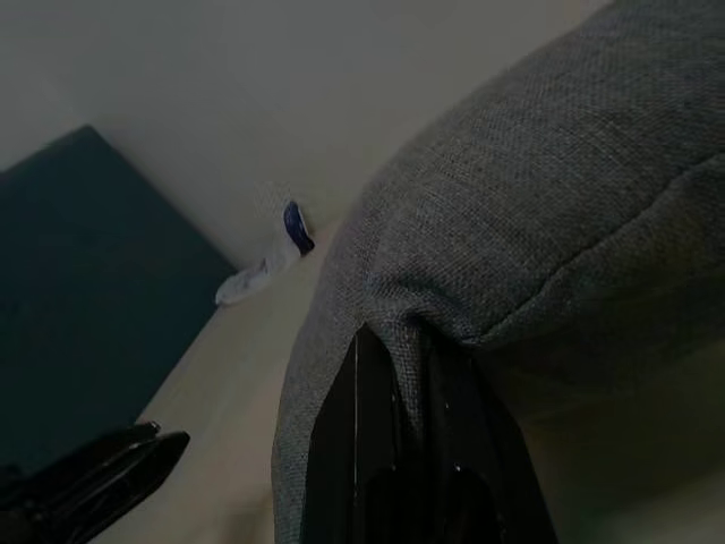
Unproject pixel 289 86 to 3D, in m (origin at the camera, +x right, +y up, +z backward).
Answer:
(-0.133, 0.332, -0.834)

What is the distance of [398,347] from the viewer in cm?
8.1

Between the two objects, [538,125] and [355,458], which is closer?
[355,458]

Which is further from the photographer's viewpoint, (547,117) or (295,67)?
(295,67)

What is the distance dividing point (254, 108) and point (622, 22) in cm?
86.6

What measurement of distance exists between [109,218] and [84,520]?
2.914 ft

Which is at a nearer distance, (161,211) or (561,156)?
(561,156)

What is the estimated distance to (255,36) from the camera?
0.800 meters

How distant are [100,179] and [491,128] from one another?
1078 millimetres

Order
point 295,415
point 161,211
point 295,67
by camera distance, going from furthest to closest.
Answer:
1. point 161,211
2. point 295,67
3. point 295,415

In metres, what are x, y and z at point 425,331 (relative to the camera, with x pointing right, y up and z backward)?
(0.011, -0.011, -0.083)

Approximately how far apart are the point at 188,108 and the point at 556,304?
0.978m

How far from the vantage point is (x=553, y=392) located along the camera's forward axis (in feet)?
0.356

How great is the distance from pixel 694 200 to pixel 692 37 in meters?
0.032

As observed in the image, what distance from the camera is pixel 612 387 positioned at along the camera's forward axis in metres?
0.111

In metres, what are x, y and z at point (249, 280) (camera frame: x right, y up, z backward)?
(-0.247, -0.026, -1.007)

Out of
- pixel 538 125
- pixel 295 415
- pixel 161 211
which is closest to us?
pixel 538 125

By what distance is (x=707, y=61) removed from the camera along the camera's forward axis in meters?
0.078

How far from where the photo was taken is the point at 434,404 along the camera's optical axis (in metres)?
0.075

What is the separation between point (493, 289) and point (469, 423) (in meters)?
0.023

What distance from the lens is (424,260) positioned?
8.4 centimetres

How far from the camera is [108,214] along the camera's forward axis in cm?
96.7

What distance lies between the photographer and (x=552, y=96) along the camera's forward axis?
0.089 metres
